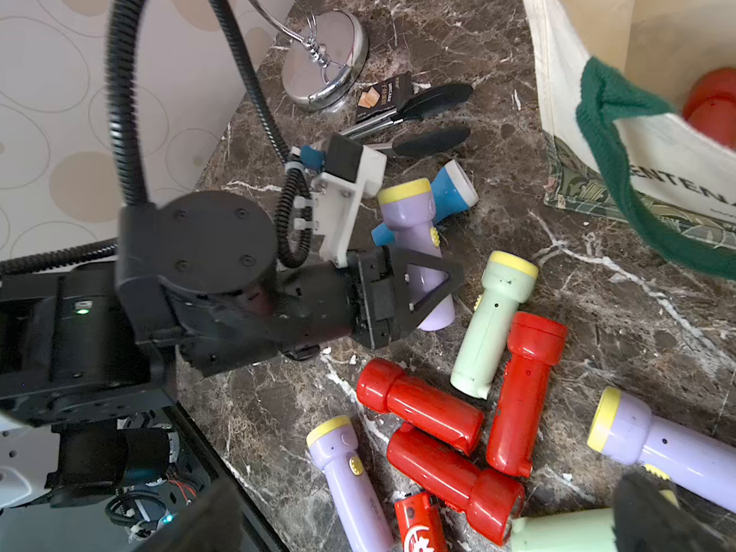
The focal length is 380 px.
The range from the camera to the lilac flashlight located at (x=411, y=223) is 35.1 cm.
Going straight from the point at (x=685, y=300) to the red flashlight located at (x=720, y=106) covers 13.9 cm.
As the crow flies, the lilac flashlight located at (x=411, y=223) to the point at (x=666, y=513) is 29.6 cm.
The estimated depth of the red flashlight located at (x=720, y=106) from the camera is 25.1 cm.
